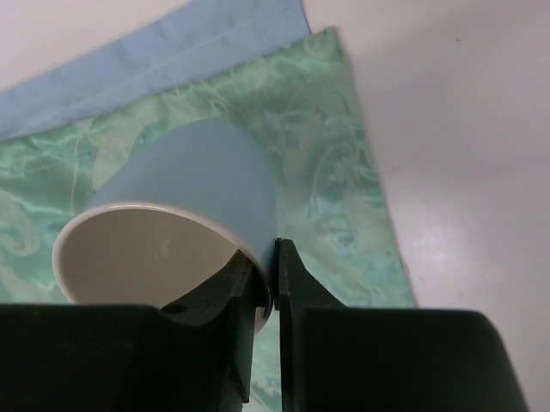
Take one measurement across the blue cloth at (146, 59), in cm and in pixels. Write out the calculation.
Actual size ≈ 4.3 cm
Edge pixels: (135, 31), (159, 91)
Apparent size = √((159 − 135)² + (91 − 31)²) = 65 px
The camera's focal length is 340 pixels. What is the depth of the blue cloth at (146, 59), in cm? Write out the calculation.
Distance from the camera = focal length × actual size ÷ apparent size = 340 × 4.3 ÷ 65 = 22.5 cm
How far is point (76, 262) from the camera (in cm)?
13.0
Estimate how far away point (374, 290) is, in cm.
27.7
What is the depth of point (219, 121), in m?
0.206
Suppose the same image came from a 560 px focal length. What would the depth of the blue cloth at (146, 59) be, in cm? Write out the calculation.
Distance from the camera = focal length × actual size ÷ apparent size = 560 × 4.3 ÷ 65 = 37.0 cm
